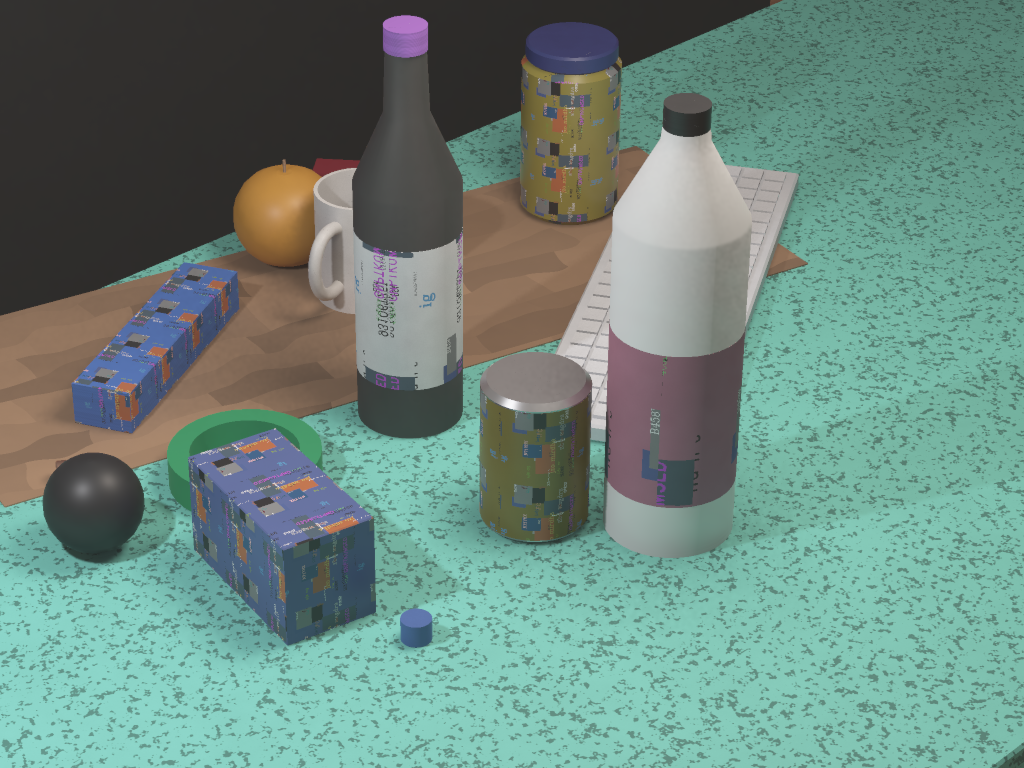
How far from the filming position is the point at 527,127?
82.70 inches

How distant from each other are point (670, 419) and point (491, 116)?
3.807 ft

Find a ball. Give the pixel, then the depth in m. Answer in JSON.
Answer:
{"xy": [93, 502], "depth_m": 1.686}

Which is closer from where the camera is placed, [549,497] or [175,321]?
[549,497]

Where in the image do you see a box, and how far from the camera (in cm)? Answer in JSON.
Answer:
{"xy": [155, 348], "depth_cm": 188.7}

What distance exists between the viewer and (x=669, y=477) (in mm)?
1696

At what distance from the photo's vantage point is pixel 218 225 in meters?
2.553

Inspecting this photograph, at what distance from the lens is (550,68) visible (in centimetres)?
206.0

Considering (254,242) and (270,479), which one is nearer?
(270,479)

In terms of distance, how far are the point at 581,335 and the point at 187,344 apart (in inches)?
11.50

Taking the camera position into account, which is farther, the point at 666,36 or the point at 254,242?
the point at 666,36

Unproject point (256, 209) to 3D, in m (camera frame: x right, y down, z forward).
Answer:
(-0.198, -0.135, 2.021)

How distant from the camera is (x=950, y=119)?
7.583 feet

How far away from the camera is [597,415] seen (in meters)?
1.847

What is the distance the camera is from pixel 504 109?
279.5 cm

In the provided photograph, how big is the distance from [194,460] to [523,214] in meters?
0.540

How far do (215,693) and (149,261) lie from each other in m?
0.969

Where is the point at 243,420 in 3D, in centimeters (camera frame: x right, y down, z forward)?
(-18.8, 2.6, 182.4)

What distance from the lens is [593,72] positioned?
2062 mm
